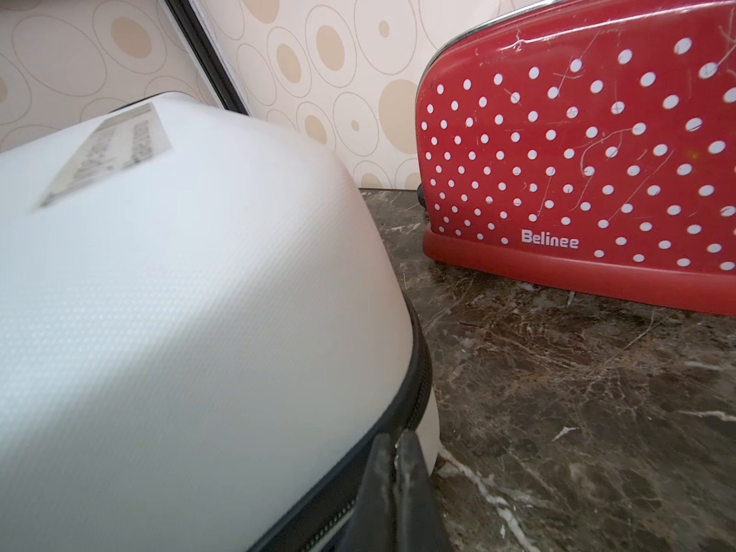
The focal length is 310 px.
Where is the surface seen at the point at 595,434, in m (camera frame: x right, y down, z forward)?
(0.142, 0.092, 0.180)

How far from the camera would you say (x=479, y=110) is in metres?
0.223

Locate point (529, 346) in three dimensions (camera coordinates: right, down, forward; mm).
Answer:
(130, 52, 237)

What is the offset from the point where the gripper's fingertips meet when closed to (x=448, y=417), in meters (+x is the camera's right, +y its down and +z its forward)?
(0.050, 0.047, 0.127)

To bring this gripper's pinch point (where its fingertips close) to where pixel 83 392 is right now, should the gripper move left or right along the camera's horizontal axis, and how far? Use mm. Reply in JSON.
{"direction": "left", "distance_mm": 69}

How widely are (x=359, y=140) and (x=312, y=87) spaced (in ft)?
0.400

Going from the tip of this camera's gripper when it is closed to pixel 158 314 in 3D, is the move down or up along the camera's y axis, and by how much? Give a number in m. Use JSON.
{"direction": "up", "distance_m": 0.042}

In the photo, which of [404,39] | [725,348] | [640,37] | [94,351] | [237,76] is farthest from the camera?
[237,76]

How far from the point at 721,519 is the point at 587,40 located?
24.3cm

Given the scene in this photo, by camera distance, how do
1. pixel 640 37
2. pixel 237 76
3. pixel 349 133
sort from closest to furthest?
pixel 640 37 < pixel 349 133 < pixel 237 76

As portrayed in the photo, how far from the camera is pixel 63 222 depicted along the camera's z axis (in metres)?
0.097

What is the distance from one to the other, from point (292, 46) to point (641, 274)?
594 millimetres

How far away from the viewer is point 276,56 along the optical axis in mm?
577

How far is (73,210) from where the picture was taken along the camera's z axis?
10.2 centimetres

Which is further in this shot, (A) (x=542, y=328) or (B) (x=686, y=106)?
(A) (x=542, y=328)

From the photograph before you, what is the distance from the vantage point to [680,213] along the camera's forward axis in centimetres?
17.4

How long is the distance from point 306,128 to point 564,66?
0.549m

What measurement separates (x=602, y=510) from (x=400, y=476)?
0.159 metres

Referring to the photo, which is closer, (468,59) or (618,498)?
(618,498)

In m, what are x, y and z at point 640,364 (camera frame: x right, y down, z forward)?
(0.188, 0.057, 0.197)

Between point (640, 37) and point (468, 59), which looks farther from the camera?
point (468, 59)

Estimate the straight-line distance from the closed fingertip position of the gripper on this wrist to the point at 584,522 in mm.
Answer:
142

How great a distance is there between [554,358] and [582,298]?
6.4cm

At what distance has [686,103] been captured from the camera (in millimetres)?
150

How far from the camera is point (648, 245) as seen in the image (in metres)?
0.194

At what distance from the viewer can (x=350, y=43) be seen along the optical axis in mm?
470

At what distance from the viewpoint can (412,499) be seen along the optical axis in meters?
0.067
